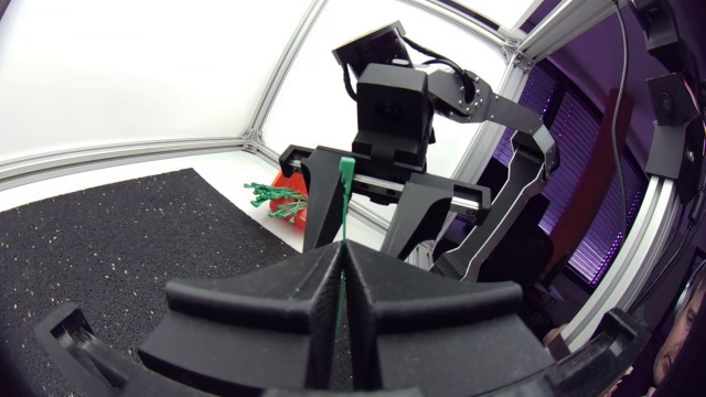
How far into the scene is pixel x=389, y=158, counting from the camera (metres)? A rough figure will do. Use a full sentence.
In this image, the depth of pixel x=389, y=158 is roughly 0.16 metres.
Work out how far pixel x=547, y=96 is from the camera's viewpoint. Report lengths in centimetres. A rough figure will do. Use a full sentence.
The camera sees pixel x=547, y=96 at a depth of 193 centimetres.
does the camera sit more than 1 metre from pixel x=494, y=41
No
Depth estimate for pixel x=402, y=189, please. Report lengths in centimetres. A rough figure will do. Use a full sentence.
Looking through the camera, pixel x=402, y=189 is about 17 centimetres away.
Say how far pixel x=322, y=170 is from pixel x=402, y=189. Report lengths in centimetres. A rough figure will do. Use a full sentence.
The distance of pixel x=322, y=170 from pixel x=402, y=189 is about 6 centimetres.
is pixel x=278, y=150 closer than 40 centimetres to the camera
No
